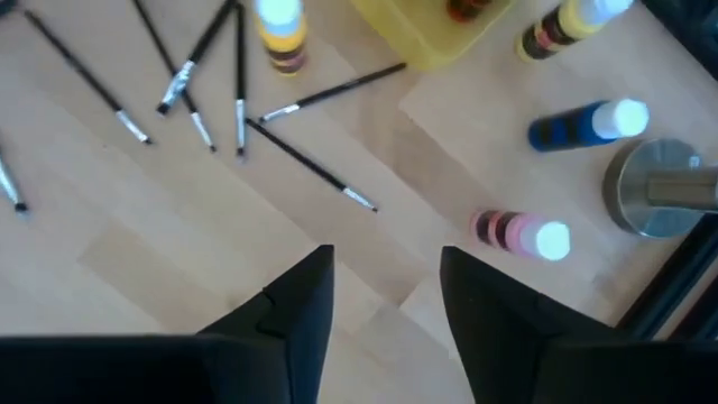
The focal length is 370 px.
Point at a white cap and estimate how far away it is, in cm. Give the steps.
Position in the image: (622, 117)
Opposite edges: (618, 100), (623, 137)
Size in the image = sqrt((623 - 618)**2 + (137 - 100)**2) = 37 px
True size ~ 2.6 cm
Distance from the camera = focal length * true size / size in the image = 370 * 2.6 / 37 = 26.0 cm
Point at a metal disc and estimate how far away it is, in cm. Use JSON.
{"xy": [652, 155], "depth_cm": 34.4}
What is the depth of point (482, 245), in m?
0.35
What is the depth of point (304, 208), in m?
0.33
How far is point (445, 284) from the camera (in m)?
0.10
